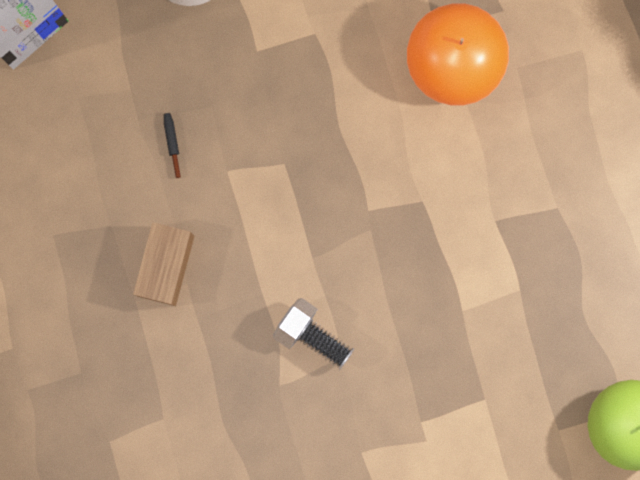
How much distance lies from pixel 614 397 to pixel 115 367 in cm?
36.0

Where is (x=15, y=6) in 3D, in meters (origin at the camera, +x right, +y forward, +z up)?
(-0.209, 0.967, 0.160)

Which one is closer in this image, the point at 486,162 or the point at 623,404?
the point at 623,404

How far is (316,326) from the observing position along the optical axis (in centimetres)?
101.6

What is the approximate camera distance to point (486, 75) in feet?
3.26

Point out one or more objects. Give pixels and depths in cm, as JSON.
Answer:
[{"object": "block", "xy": [164, 264], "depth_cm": 101.6}]

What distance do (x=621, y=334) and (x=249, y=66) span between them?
339mm

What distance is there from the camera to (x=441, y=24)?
0.99 meters

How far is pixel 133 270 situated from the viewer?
1.04 m

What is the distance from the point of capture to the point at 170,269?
1016mm

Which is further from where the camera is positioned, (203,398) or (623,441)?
(203,398)

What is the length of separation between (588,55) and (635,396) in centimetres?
25.9

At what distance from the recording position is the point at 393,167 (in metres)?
1.05

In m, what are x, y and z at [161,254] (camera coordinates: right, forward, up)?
(-0.114, 1.017, -0.010)

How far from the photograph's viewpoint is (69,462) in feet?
3.38

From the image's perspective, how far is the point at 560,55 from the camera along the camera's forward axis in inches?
41.47

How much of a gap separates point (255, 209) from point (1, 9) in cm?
23.3
